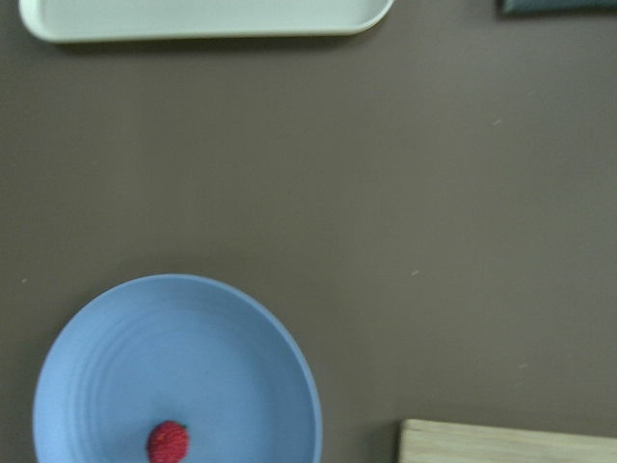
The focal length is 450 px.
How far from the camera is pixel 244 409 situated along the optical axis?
340 millimetres

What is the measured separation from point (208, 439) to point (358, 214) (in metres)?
0.21

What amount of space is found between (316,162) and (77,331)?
222 mm

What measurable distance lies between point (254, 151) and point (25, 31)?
22.6 cm

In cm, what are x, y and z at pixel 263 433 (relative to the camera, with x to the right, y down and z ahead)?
(-3.5, 15.4, 33.8)

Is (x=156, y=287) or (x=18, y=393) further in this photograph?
(x=18, y=393)

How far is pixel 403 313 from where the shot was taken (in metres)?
0.33

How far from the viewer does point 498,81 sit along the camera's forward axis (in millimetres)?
322

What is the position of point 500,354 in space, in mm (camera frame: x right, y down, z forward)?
(138, 90, 321)

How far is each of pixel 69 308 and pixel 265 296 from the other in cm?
16.5

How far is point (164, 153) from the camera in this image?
35.6cm

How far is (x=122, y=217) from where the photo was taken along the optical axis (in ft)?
1.18

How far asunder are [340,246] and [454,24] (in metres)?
0.18

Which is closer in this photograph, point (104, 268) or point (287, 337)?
point (287, 337)

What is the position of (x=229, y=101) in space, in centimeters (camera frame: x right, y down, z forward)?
(-6.2, -10.0, 34.9)

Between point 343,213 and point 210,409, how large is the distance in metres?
0.18

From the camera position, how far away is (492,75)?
323 mm

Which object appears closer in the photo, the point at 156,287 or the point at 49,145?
the point at 156,287

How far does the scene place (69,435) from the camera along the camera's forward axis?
1.127 ft

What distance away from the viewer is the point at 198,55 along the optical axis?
353 millimetres

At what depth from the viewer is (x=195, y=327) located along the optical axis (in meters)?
0.34
